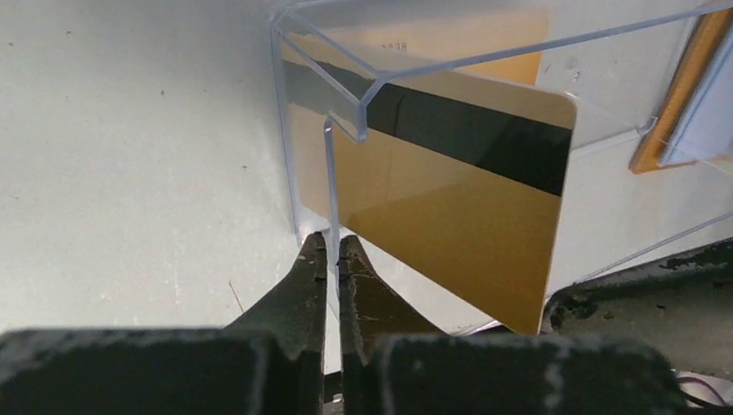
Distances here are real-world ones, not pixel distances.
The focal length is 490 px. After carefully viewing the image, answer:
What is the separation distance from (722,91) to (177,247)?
0.927 feet

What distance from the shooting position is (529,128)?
0.312 feet

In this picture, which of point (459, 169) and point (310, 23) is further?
point (310, 23)

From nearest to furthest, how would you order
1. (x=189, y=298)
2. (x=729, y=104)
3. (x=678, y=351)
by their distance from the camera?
(x=678, y=351) → (x=189, y=298) → (x=729, y=104)

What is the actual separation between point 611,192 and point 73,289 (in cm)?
26.2

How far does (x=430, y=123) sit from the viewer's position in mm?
113

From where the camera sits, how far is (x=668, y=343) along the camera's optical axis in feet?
0.32

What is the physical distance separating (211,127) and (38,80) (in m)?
0.05

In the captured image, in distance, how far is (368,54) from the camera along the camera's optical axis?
5.79 inches

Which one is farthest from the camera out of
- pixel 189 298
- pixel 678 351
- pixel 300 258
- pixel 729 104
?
pixel 729 104

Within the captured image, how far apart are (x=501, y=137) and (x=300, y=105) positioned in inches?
2.70

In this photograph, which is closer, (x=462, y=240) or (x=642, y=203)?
(x=462, y=240)

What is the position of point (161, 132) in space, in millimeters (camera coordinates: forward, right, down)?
(137, -60, -22)

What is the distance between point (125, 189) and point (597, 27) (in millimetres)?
187

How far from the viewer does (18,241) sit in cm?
13.4

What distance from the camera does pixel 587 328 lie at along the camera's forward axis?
10.4cm

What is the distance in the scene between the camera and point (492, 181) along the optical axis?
10.6cm

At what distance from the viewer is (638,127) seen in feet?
0.82

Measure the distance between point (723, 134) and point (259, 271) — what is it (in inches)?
11.15

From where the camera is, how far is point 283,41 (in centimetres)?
13.7

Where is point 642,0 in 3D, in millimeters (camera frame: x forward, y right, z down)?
(200, 113, -85)

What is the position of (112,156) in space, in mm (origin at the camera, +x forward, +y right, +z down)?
(134, -73, -14)
